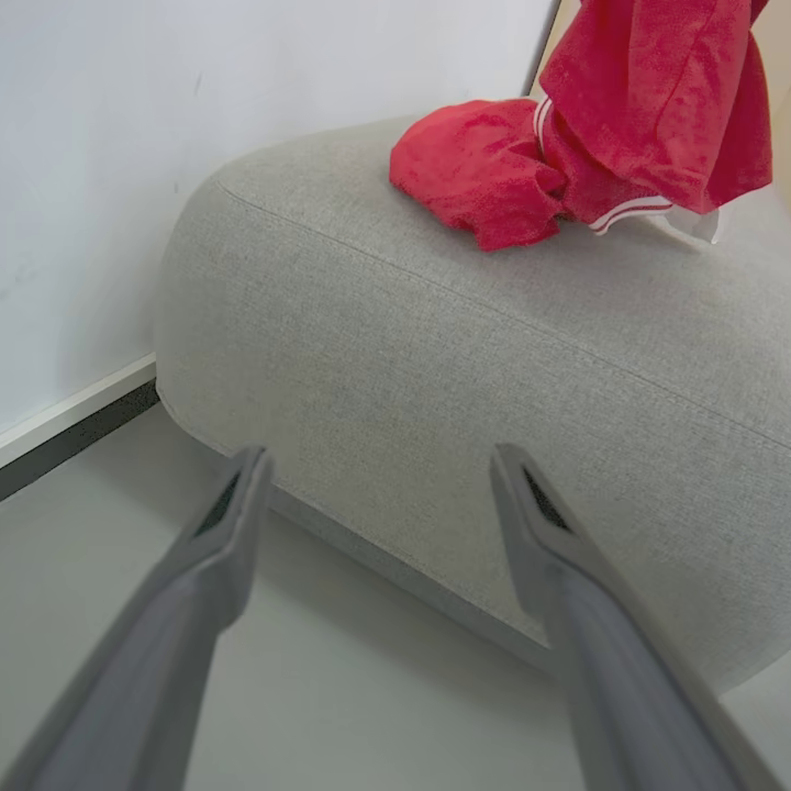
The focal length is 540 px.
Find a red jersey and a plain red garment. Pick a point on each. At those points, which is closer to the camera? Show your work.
Red jersey: at (653, 100), depth: about 29.4 cm
Plain red garment: at (471, 177), depth: about 33.8 cm
Compare the depths: 29.4 < 33.8
Closer to the camera: red jersey
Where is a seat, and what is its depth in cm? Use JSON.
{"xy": [543, 397], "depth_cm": 33.2}
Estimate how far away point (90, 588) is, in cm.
47.4
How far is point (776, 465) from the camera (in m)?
0.303
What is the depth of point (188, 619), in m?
0.072
